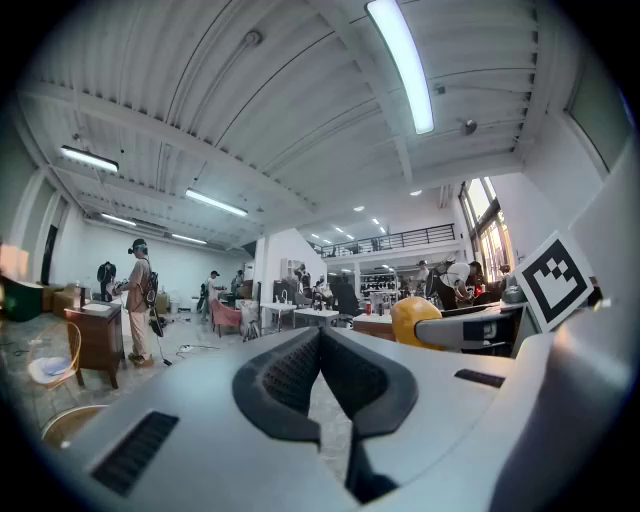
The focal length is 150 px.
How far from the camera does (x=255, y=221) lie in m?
3.624

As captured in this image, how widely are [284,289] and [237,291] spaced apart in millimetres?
1644

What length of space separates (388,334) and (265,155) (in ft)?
8.990

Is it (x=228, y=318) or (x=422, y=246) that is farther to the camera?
(x=422, y=246)

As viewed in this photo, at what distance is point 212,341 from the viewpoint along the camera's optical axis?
242.4 cm

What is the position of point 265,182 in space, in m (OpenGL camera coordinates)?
(-0.795, 1.051, -2.066)

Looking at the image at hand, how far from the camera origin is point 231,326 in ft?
10.844

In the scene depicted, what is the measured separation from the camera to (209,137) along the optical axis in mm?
1252

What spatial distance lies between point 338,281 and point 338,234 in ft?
7.755

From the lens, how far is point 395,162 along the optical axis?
1840mm

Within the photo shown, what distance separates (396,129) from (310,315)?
2940 millimetres

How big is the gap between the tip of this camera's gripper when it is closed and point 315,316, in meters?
2.660

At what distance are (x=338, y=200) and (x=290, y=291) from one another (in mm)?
2256

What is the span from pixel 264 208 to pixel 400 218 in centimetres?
454.2

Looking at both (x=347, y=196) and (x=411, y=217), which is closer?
(x=347, y=196)

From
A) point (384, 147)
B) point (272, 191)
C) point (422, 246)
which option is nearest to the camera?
point (384, 147)

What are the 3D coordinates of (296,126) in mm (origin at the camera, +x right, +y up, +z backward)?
(-237, 1335, -1313)

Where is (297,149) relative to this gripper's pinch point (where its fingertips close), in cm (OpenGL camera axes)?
(-27.1, 132.5, -152.7)

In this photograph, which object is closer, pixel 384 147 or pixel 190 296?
pixel 384 147

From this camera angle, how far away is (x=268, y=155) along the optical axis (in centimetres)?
169.1

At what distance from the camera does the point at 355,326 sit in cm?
189.9

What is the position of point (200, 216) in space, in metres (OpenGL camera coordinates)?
(-2.710, 0.838, -2.902)

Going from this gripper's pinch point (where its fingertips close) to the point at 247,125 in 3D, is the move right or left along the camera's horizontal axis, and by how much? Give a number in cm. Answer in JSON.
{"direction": "left", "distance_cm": 75.6}

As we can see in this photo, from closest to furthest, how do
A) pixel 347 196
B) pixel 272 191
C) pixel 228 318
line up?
1. pixel 272 191
2. pixel 347 196
3. pixel 228 318

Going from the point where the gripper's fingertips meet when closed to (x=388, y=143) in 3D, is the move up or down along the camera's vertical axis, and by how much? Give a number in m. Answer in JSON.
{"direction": "up", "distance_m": 1.395}

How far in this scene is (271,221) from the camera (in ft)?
12.094

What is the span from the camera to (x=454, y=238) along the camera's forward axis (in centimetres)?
417.5
